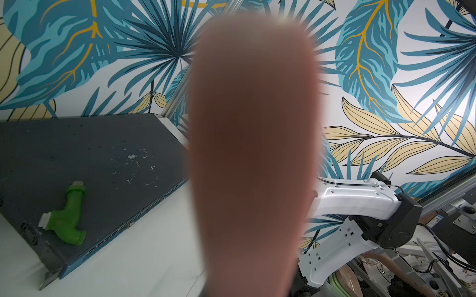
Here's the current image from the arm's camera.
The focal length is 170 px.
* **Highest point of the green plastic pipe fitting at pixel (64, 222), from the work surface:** 66 mm
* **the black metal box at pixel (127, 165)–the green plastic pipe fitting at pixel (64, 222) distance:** 185 mm
